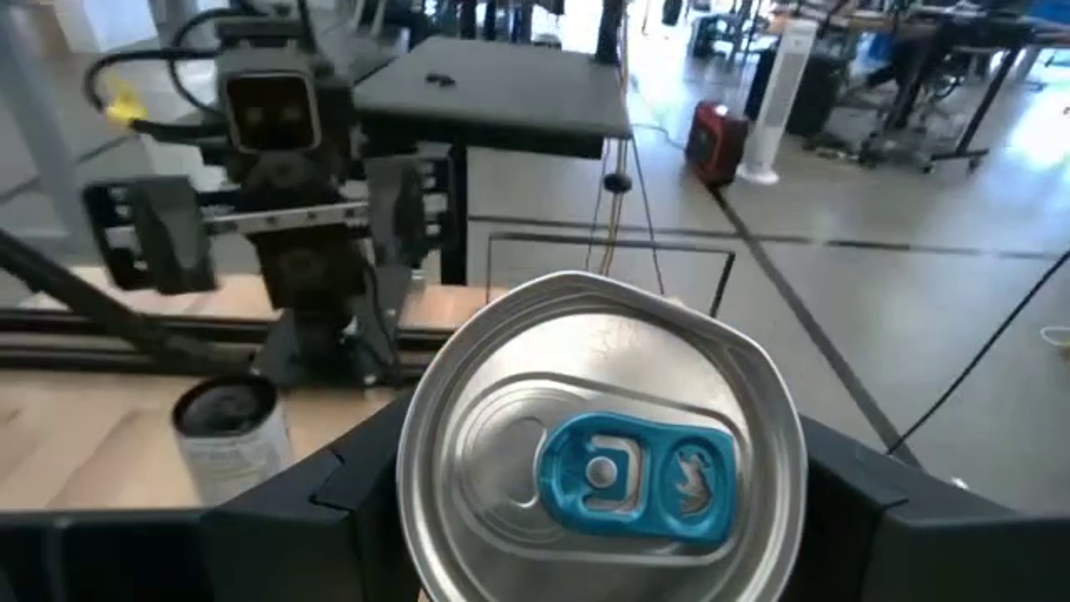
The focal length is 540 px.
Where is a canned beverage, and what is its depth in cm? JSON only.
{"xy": [604, 452], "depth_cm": 7.2}
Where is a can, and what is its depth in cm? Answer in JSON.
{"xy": [228, 417], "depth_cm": 29.7}
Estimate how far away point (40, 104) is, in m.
1.870
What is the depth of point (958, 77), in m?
3.987
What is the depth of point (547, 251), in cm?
248.4
